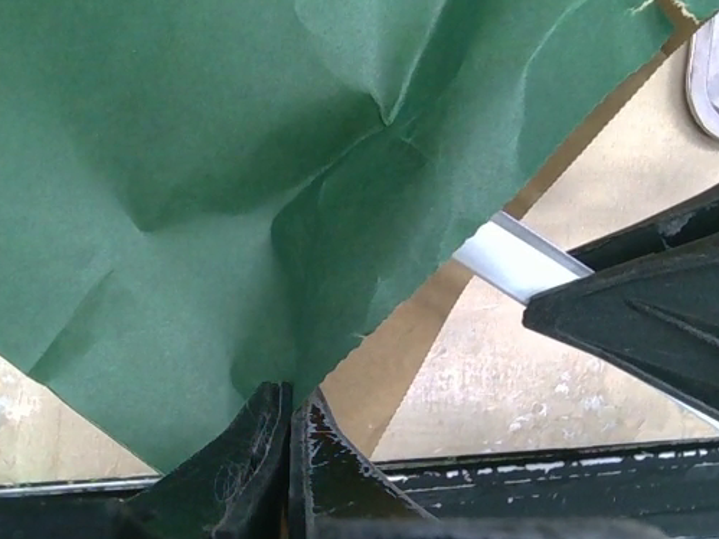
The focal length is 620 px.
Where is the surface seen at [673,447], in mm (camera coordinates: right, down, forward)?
(203, 115, 408)

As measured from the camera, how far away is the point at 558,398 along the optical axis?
1.262 feet

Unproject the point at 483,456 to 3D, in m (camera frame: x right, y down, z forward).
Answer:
(0.075, 0.114, 0.380)

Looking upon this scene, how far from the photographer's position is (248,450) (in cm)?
9.5

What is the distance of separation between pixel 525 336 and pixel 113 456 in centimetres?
24.4

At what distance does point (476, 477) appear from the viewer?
374 millimetres

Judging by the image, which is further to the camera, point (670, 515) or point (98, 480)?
point (670, 515)

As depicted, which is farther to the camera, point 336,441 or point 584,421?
point 584,421

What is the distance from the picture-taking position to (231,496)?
0.255ft

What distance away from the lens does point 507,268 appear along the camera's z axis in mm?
231

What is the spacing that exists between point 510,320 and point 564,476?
107mm

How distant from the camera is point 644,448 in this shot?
0.403 m

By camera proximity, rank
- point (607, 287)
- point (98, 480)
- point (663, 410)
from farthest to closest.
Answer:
1. point (663, 410)
2. point (98, 480)
3. point (607, 287)

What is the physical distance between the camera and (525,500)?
0.383 metres

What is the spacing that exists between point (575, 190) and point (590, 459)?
0.548ft

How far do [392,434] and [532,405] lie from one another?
3.51 inches

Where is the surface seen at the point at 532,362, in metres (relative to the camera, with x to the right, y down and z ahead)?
(0.103, 0.056, 0.378)

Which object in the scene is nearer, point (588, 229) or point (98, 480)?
point (98, 480)

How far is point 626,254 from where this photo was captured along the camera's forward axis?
0.784 ft

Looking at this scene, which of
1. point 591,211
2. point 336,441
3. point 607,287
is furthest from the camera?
point 591,211

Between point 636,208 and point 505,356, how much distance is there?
11.9 cm

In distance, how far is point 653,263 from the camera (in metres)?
0.208

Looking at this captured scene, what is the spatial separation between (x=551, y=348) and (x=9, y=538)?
37.5 cm
